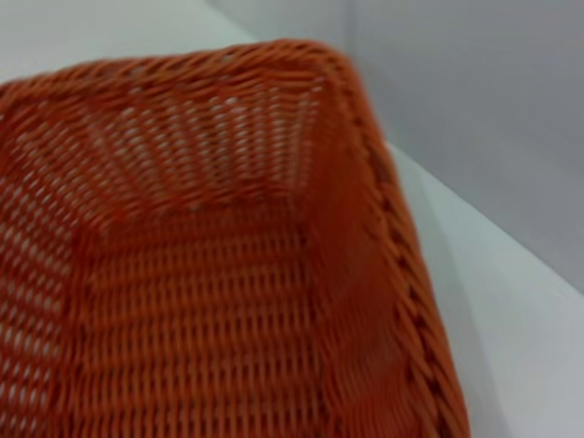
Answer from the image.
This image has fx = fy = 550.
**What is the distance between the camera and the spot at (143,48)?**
Approximately 433 millimetres

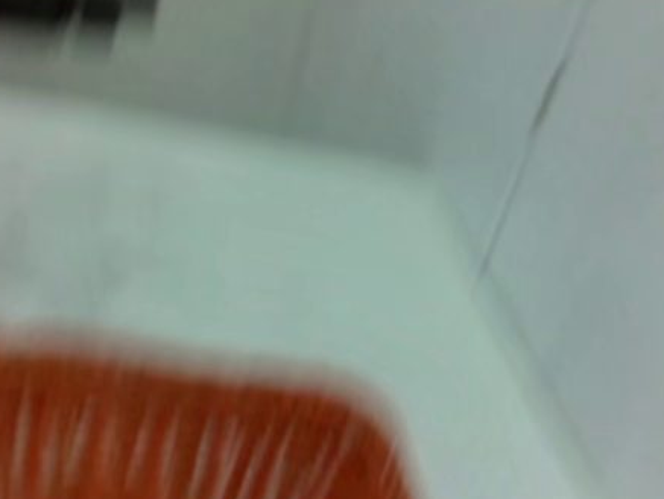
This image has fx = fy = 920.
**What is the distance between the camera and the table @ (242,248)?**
Approximately 750 millimetres

